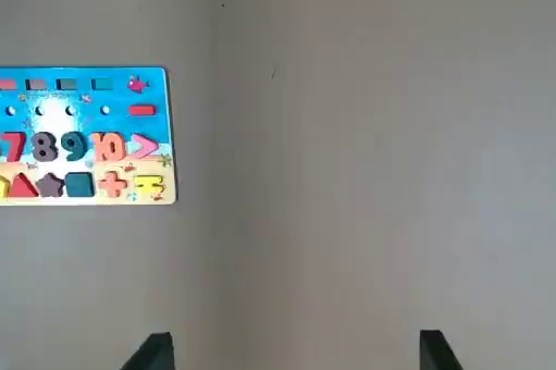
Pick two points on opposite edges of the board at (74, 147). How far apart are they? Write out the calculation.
True size: about 17.7 cm
Edges: (74, 68), (75, 204)
Size in pixels = sqrt((75 - 74)^2 + (204 - 68)^2) = 136 px
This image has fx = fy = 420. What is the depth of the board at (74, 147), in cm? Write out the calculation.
Distance = focal length * true size / size in pixels = 420 * 17.7 / 136 = 54.7 cm
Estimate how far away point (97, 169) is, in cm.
55.1
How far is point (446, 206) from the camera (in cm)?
56.7
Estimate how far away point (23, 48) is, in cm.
51.9
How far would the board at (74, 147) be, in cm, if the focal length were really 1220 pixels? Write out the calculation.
Distance = focal length * true size / size in pixels = 1220 * 17.7 / 136 = 158.8 cm
